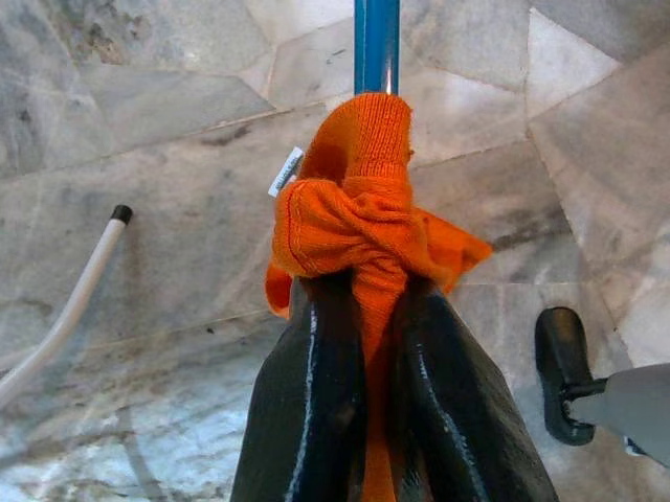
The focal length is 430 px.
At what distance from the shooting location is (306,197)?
8.2cm

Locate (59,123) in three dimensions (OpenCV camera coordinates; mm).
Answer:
(-454, -206, 687)

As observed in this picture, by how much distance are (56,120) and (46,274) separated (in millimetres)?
253

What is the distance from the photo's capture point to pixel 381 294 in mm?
76

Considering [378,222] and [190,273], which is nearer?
[378,222]

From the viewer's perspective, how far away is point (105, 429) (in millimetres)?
639

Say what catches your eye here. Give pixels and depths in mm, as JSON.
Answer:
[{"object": "bunched orange garment", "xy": [361, 224], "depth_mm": 76}]

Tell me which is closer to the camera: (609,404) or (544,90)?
(609,404)

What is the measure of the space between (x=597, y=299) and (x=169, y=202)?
26.24 inches

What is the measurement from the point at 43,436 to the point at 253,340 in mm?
361

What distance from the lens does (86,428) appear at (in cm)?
64.1

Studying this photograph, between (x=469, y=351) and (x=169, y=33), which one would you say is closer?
(x=469, y=351)

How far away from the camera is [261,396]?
6.3 centimetres

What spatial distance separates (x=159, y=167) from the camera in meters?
0.667

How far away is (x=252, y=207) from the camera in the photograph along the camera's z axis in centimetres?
65.0

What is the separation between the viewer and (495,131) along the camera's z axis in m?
0.638

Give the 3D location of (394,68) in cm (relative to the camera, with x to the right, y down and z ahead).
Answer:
(1.5, -4.6, 10.7)

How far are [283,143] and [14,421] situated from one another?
0.602 meters
